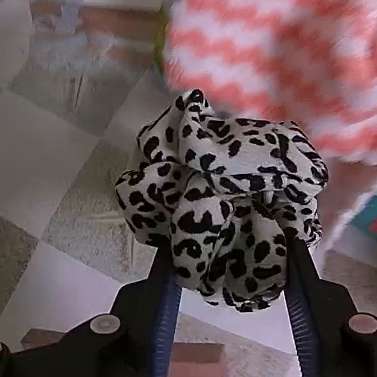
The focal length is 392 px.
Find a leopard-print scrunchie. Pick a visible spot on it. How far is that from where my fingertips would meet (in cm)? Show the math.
Where the fingertips would meet: pixel (227, 253), depth ≈ 13.1 cm
Leopard-print scrunchie: pixel (223, 204), depth ≈ 10.5 cm
Ahead = object depth - fingertip depth = 10.5 - 13.1 = -2.6 cm
Right of the fingertips ≈ -0.1 cm
Down from the fingertips ≈ -2.0 cm
Distance = sqrt(ahead^2 + right^2 + down^2) = sqrt((-2.6)^2 + (-0.1)^2 + (-2.0)^2) = 3.3 cm
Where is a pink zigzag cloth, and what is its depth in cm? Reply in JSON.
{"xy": [294, 12], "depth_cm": 15.0}
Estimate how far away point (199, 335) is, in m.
0.166
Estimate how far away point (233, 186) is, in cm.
10.6
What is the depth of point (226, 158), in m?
0.106
